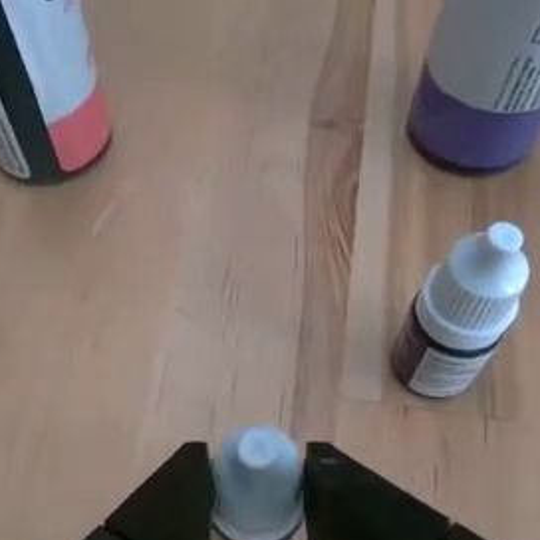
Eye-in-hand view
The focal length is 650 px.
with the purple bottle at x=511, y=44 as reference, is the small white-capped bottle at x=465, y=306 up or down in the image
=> down
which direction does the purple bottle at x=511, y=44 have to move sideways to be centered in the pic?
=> left
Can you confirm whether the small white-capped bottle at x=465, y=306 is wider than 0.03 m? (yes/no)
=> no
